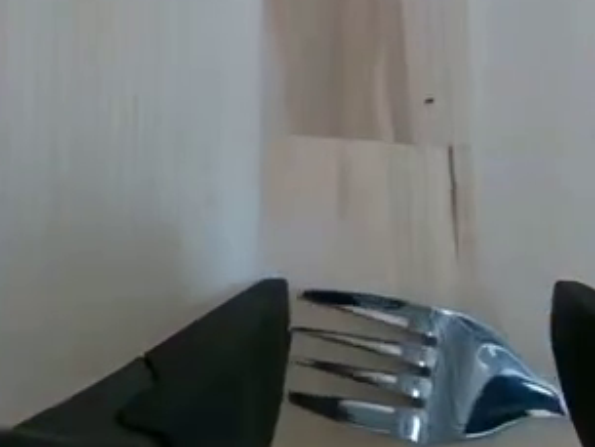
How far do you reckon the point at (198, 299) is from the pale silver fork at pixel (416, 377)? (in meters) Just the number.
0.040
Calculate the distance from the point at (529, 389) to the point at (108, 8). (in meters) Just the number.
0.099
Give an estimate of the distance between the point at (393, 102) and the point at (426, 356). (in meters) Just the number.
0.047
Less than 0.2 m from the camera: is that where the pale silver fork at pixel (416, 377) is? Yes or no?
yes
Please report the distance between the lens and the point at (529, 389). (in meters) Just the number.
0.114
